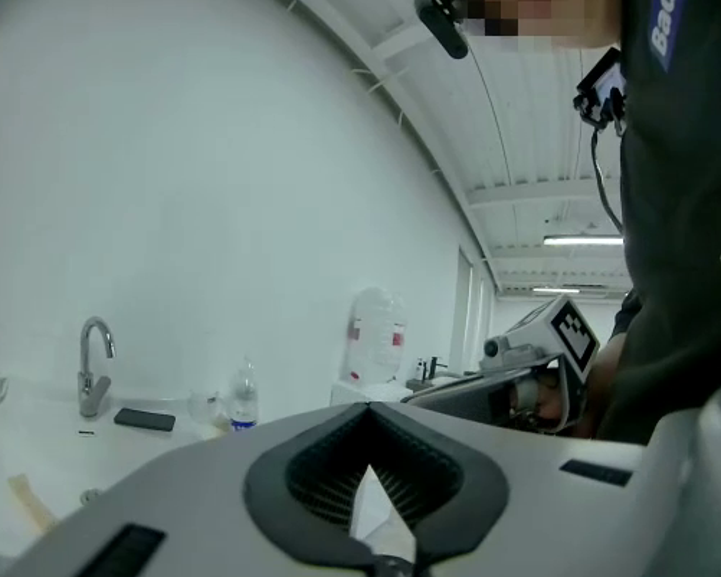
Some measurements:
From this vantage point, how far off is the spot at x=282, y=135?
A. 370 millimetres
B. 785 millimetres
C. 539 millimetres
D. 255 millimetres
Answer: B. 785 millimetres
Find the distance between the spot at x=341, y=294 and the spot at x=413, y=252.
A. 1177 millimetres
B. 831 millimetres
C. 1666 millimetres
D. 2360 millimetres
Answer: B. 831 millimetres
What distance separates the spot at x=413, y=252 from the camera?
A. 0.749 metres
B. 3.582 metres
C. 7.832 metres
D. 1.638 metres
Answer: D. 1.638 metres
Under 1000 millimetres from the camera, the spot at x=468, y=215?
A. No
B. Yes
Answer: A. No
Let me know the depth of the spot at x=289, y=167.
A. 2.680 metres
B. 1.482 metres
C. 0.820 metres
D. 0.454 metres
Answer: C. 0.820 metres
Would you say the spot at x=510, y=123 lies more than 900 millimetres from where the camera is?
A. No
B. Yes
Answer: B. Yes
